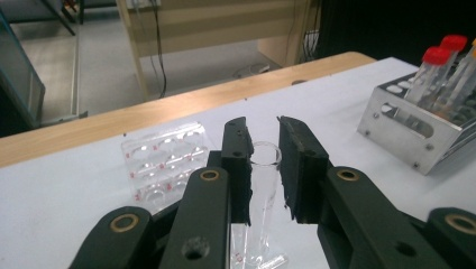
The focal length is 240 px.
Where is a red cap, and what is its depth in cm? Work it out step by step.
Pixel: (437, 54)
Edge pixels: (434, 64), (438, 47)
Apparent span = √((438 − 434)² + (64 − 47)²) = 17 px
Actual span ≈ 1.9 cm
Distance = focal length × actual span / apparent span = 240 × 1.9 / 17 = 26.8 cm
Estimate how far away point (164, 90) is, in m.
1.704
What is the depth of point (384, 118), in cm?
31.3
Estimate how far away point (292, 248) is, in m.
0.224
